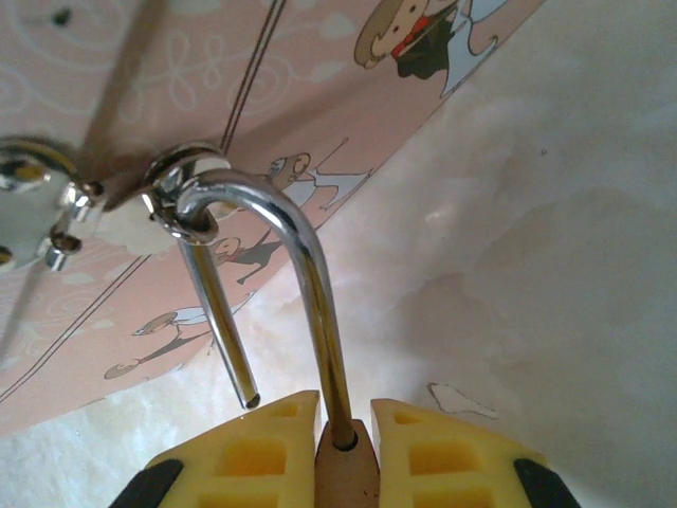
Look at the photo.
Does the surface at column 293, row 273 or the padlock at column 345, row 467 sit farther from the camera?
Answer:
The surface at column 293, row 273
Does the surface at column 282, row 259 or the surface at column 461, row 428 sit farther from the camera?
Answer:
The surface at column 282, row 259
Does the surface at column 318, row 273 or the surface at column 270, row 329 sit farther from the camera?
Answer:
The surface at column 270, row 329
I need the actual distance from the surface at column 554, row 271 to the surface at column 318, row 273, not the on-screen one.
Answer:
About 2.0 in
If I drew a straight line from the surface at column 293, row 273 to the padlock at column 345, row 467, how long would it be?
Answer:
About 2.3 in
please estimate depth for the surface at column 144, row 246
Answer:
About 2.9 in
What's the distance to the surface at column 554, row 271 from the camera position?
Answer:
About 3.3 in
